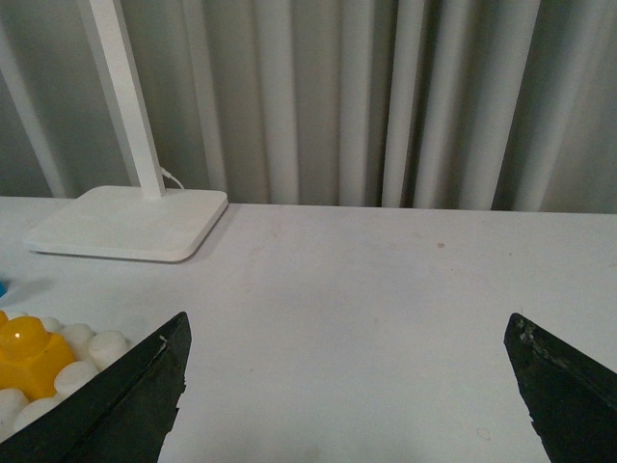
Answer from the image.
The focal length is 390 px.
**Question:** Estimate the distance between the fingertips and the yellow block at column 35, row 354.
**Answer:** 26.2 cm.

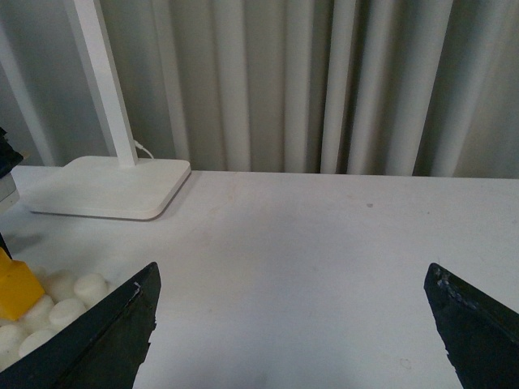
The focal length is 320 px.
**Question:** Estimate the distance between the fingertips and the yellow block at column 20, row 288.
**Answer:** 26.0 cm.

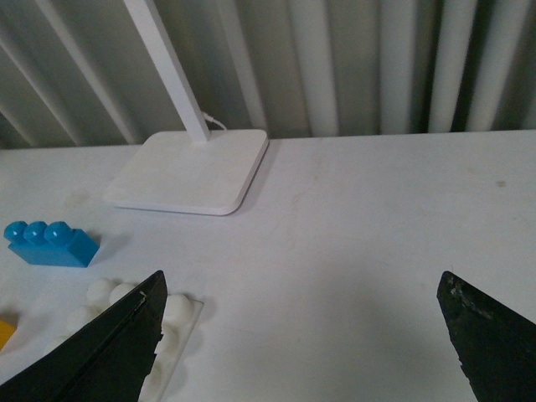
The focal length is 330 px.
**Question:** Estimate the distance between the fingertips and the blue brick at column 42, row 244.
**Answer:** 41.3 cm.

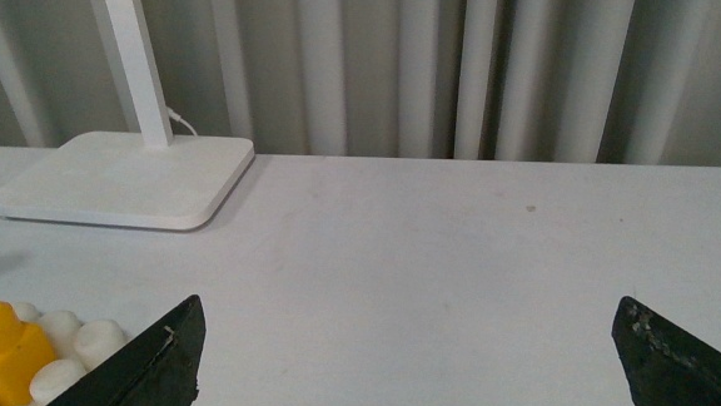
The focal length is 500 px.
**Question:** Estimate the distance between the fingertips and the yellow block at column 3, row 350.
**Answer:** 26.3 cm.

